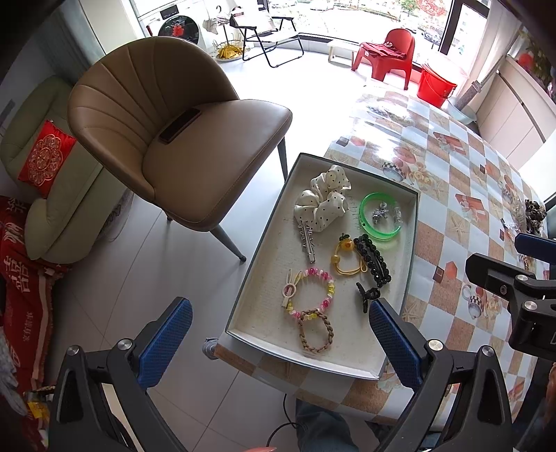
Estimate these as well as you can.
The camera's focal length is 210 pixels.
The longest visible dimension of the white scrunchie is 9.9 centimeters.
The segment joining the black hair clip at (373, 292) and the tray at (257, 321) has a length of 16.6 centimeters.
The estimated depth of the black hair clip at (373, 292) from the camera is 27.1 centimeters.
